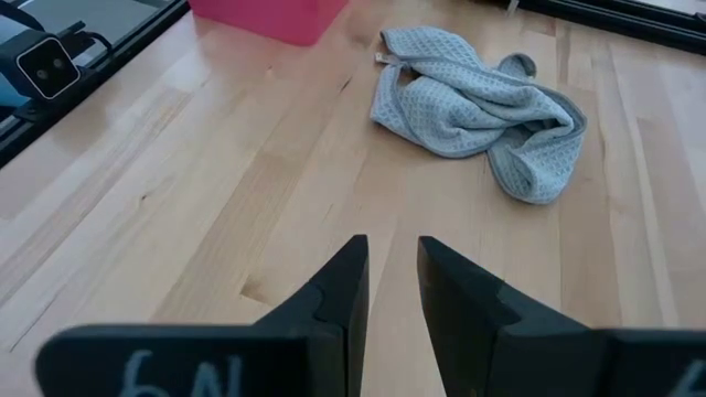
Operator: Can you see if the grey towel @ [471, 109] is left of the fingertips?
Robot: no
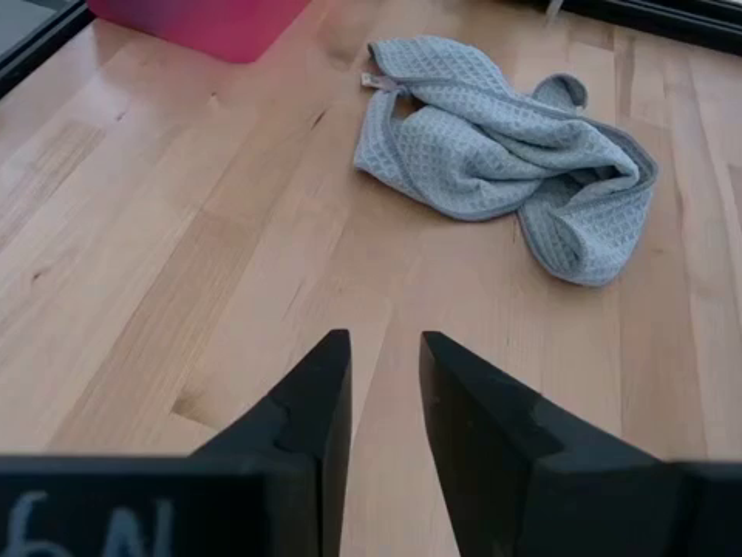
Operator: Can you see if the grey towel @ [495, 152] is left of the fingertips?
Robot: no
